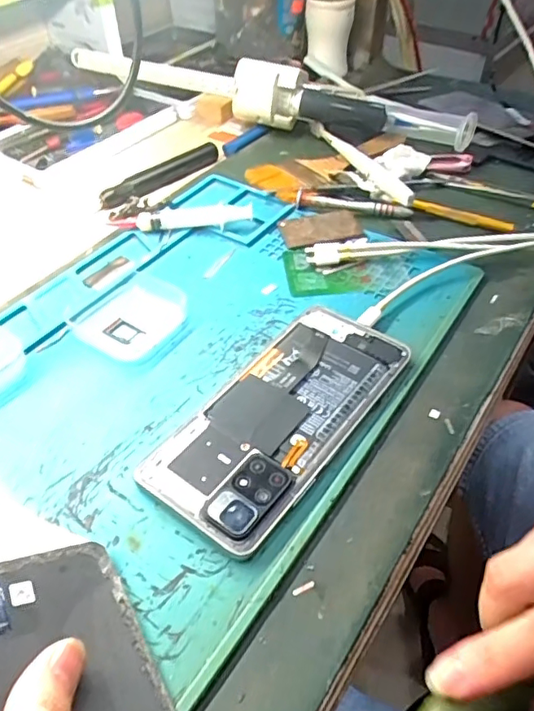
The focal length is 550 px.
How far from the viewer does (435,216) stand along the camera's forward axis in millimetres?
441

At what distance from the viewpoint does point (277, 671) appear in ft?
0.72

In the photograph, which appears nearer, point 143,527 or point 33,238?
point 143,527

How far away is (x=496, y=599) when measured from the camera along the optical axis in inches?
9.15

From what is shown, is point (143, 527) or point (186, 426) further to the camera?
point (186, 426)

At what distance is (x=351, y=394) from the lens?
30.6 cm

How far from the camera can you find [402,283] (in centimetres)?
38.4

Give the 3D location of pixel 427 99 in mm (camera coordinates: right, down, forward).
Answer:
(165, -262, 568)

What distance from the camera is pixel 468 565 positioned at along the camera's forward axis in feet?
2.51

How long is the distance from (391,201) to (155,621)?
349 millimetres

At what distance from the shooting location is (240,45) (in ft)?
2.18

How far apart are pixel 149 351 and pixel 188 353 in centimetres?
2.4

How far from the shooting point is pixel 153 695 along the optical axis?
21.1 cm

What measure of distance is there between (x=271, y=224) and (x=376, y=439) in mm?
210

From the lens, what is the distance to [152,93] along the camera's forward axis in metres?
0.59

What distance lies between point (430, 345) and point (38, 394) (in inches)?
9.21

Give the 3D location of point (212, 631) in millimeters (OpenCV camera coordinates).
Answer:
(-23, 114, 230)

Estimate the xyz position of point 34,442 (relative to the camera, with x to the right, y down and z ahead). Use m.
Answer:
(-0.123, 0.046, 0.295)

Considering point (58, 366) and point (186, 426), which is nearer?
point (186, 426)

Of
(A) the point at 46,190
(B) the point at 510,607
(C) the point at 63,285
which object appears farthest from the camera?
(A) the point at 46,190

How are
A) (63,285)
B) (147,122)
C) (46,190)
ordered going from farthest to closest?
(147,122) → (46,190) → (63,285)

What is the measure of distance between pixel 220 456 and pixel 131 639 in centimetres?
9.0

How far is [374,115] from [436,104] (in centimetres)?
7.9
